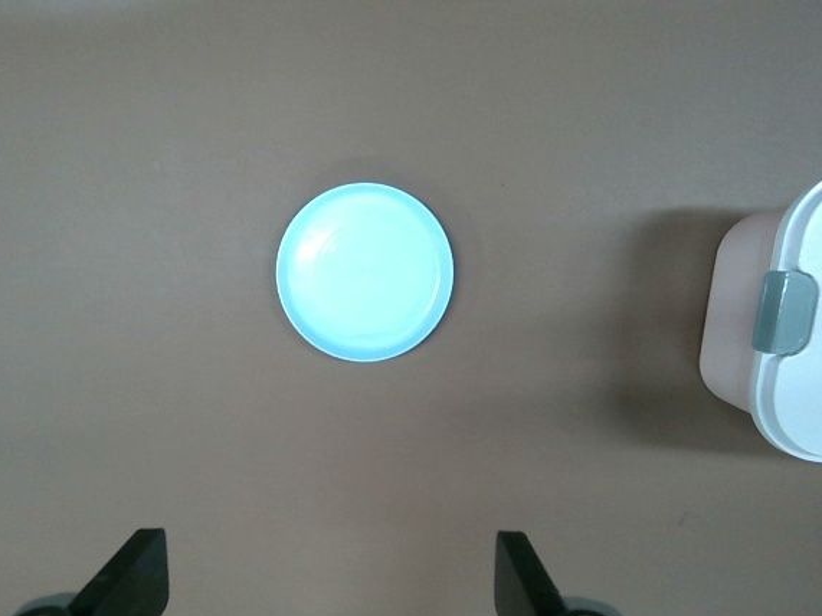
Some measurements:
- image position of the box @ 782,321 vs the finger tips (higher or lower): Higher.
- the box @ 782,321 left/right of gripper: Right.
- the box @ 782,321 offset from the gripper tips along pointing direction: 11 inches.
